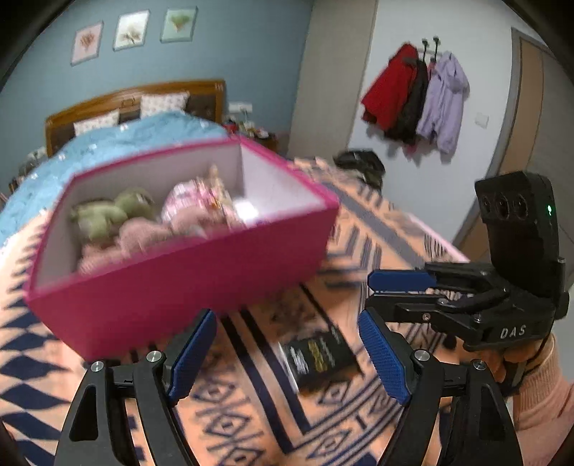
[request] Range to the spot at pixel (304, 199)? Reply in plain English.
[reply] It's roughly 9.5 inches from the lens.
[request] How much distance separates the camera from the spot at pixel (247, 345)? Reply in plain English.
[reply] Close to 7.4 inches.
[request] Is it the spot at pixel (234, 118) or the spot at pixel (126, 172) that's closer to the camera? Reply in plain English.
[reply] The spot at pixel (126, 172) is closest.
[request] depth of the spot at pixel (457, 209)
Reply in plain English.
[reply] 42.2 inches.
